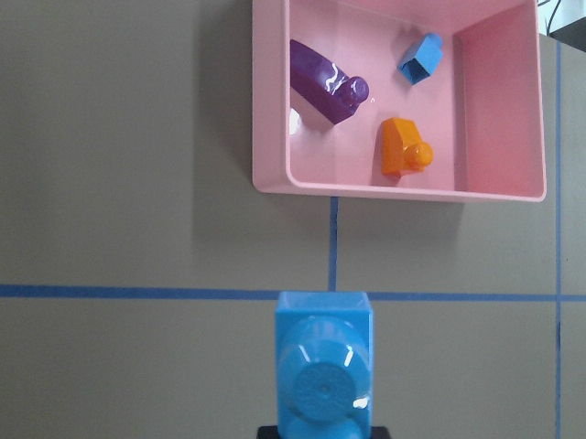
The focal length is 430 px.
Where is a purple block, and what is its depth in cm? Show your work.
Position in the image: (336, 93)
Endpoints: (309, 103), (332, 62)
Size in pixels = √((332 - 309)² + (103 - 62)²) = 47 px
Real size ≈ 4.7 cm
Depth = focal length × real size / size in pixels = 430 × 4.7 / 47 = 43.0 cm
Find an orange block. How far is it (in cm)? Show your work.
Position in the image: (407, 155)
Endpoints: (383, 147), (429, 147)
Size in pixels = 429 - 383 = 46 px
Real size ≈ 5.5 cm
Depth = focal length × real size / size in pixels = 430 × 5.5 / 46 = 51.4 cm
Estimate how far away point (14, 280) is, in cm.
33.7
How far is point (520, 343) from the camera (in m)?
0.59
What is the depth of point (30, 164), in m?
0.35
